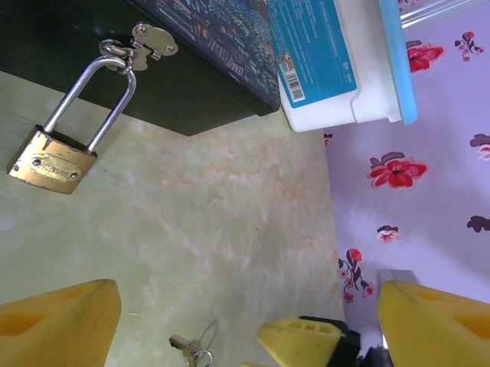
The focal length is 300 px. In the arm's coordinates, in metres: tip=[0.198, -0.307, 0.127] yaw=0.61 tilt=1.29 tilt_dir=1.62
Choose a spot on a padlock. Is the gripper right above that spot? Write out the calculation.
Padlock: at (51, 160)
Spot straight below the gripper: (46, 288)
Error right in the image ≈ -0.025 m
Error up in the image ≈ 0.054 m
Image right, in the arm's axes = (cos(yaw), sin(yaw)) = (cos(0.61), sin(0.61)) = (0.820, 0.573)
Image up, in the arm's axes = (-sin(yaw), cos(yaw)) = (-0.573, 0.820)
Move = error right × image right + error up × image up = -0.025 × (0.820, 0.573) + 0.054 × (-0.573, 0.820) = (-0.051, 0.030) m
Goal = tip + move = (0.198, -0.307) + (-0.051, 0.030) = (0.147, -0.277) m
Distance to move = √((-0.051)² + 0.030²) = 0.059 m
Lined up (within 0.02 m)? 0.059 ≥ 0.02, so no
